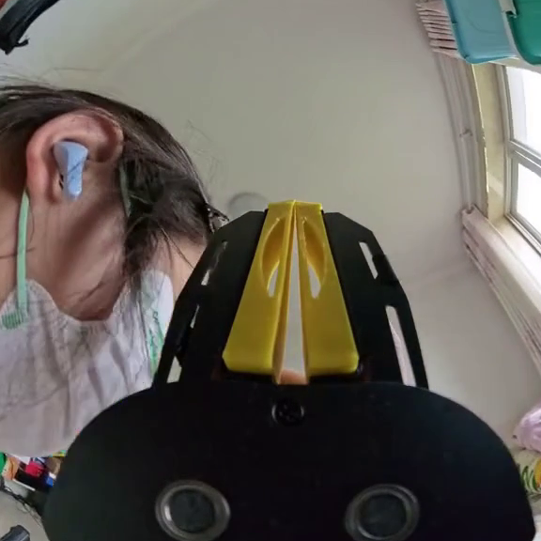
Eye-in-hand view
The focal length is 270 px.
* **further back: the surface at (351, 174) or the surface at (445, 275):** the surface at (445, 275)
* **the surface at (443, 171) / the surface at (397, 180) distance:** 0.71 metres
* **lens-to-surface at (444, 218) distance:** 3.39 metres
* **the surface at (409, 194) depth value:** 3.13 metres
